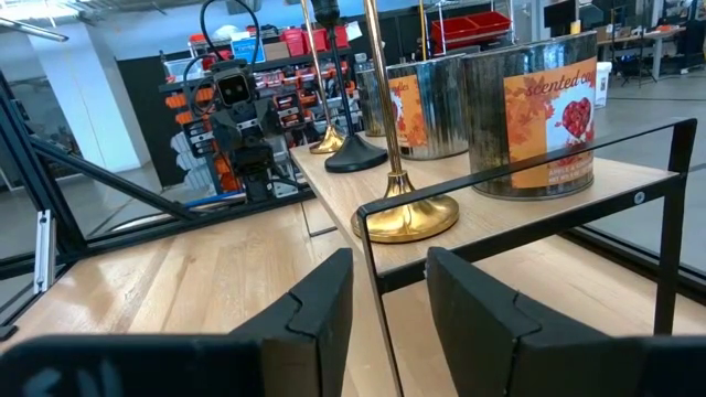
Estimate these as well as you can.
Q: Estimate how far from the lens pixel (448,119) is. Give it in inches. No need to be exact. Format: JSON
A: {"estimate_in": 13}
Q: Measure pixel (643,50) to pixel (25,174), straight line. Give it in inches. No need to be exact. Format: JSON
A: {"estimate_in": 262}
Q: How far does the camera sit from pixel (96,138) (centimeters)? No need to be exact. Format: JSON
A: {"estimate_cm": 423}
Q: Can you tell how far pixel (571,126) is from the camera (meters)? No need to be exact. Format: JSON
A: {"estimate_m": 0.20}
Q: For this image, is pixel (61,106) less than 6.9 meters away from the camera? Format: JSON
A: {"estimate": true}
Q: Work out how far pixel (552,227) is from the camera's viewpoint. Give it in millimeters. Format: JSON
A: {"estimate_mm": 197}
